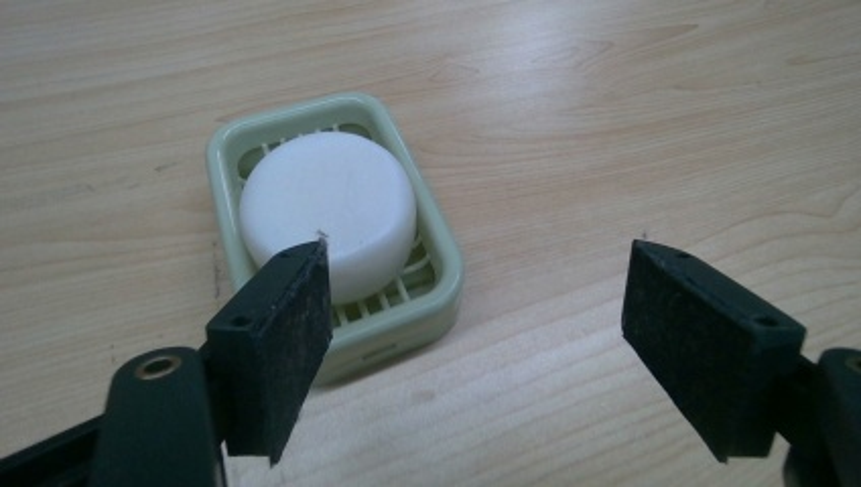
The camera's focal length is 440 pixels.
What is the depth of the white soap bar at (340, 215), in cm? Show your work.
True size ~ 6.9 cm
Edges: (251, 171), (409, 250)
Size in the image = sqrt((409 - 251)**2 + (250 - 171)**2) = 177 px
Distance = focal length * true size / size in the image = 440 * 6.9 / 177 = 17.2 cm
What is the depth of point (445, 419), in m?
0.173
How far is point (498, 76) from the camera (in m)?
0.273
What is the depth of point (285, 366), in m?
0.074
